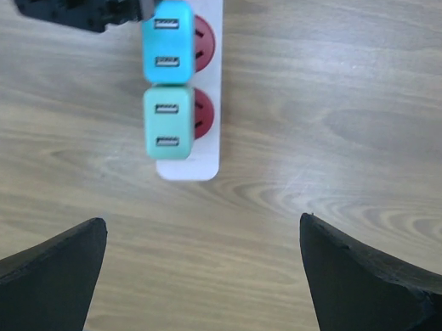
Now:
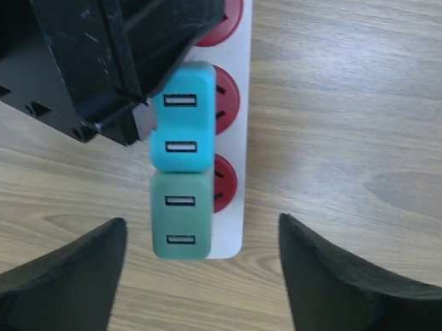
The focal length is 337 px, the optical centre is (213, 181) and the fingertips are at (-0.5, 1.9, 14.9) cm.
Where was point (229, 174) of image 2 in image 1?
[207, 105]
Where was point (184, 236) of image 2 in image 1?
[170, 139]
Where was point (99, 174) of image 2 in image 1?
[99, 113]
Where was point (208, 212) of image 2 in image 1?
[187, 119]
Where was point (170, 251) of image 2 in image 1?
[159, 152]
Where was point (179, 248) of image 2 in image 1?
[166, 149]
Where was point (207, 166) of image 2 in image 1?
[188, 80]
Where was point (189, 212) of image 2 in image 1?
[174, 119]
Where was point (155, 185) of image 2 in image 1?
[148, 96]
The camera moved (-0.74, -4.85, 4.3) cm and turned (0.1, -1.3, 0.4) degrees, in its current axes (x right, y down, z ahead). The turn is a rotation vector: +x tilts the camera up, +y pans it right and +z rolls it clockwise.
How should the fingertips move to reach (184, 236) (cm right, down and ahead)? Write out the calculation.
Same point in image 1: (170, 139)
Lens distortion: small
With the camera's turn undone = (170, 139) rotated by (-0.1, 1.3, -0.4) degrees = (177, 140)
Parallax in y = 140 - 236 = -96 px
Pixels from centre = 140 - 181 = -41 px
Depth = (focal length * move down - pixels from centre * move ahead) / parallax = (337 * (-4.85) - (-41) * 4.3) / (-96) = (-1634.45 - (-176.3)) / (-96) = -1458.15 / (-96) = 15.2 cm
Right of the camera = (x - centre x) * depth / focal length = (184 - 213) * 15.2 / 337 = -1.3 cm
Down from the camera = (y - centre y) * depth / focal length = (236 - 181) * 15.2 / 337 = 2.5 cm
Offset = (right, down, depth) - fingertips = (-1.3, 2.5, 15.2) - (-0.5, 1.9, 14.9) = (-0.8, 0.6, 0.3) cm
If I closed now, would that point be between the fingertips? yes
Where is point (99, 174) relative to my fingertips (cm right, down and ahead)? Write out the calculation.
Same point in image 1: (99, 113)
Lens distortion: small
With the camera's turn undone = (99, 113) rotated by (-0.1, 1.3, -0.4) degrees = (107, 115)
Parallax in y = 115 - 174 = -59 px
Pixels from centre = 115 - 181 = -66 px
Depth = (focal length * move down - pixels from centre * move ahead) / parallax = (337 * (-4.85) - (-66) * 4.3) / (-59) = (-1634.45 - (-283.8)) / (-59) = -1350.65 / (-59) = 22.9 cm
Right of the camera = (x - centre x) * depth / focal length = (99 - 213) * 22.9 / 337 = -7.7 cm
Down from the camera = (y - centre y) * depth / focal length = (174 - 181) * 22.9 / 337 = -0.5 cm
Offset = (right, down, depth) - fingertips = (-7.7, -0.5, 22.9) - (-0.5, 1.9, 14.9) = (-7.2, -2.4, 8.0) cm
If I closed now, would that point be between the fingertips? no
